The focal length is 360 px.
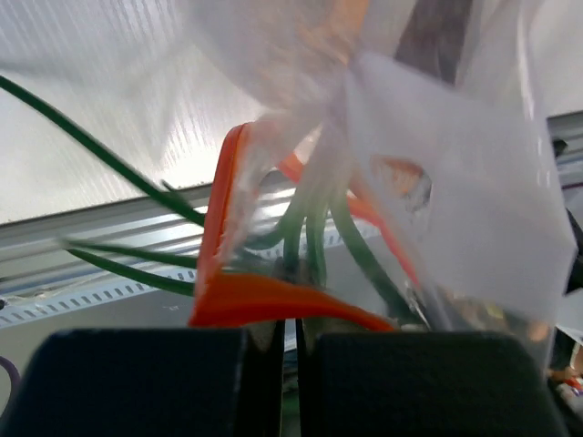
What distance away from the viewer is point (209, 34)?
0.636ft

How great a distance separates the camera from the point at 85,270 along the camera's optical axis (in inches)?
13.19

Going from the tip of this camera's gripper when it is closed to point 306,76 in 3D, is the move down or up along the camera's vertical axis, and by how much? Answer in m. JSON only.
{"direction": "up", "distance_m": 0.108}

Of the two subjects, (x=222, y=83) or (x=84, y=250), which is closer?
(x=222, y=83)

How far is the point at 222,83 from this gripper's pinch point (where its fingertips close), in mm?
130

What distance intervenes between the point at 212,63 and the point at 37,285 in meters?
0.275

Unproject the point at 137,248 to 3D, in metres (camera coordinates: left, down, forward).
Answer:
(0.145, 0.030, 0.333)

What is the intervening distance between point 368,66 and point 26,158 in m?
0.223

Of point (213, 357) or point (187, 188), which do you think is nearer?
point (213, 357)

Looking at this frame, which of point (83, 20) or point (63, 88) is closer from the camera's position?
point (83, 20)

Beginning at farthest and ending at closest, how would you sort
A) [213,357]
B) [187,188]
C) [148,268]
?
[148,268]
[187,188]
[213,357]

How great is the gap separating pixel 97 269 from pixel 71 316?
10.0 centimetres

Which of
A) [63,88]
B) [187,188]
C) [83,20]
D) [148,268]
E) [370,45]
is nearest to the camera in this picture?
[83,20]

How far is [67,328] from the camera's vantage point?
0.411 m

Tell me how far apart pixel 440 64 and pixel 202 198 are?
0.210m

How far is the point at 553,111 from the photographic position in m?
0.363

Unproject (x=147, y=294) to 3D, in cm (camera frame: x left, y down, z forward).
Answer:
(16.5, 9.0, 40.4)

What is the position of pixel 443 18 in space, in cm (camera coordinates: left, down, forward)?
(-9.6, -12.5, 22.5)

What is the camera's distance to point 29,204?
0.251 m

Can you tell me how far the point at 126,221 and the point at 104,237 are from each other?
0.090 ft

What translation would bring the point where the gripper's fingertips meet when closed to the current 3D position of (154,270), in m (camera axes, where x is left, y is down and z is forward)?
(0.142, 0.040, 0.221)

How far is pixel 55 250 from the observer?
301mm

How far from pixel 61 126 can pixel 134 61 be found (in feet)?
0.204

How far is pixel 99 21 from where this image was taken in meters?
0.173

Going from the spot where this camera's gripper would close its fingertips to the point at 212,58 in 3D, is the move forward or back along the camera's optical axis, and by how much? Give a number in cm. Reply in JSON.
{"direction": "forward", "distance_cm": 5.7}

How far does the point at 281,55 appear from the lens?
0.218 metres

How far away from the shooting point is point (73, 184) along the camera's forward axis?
0.249 meters
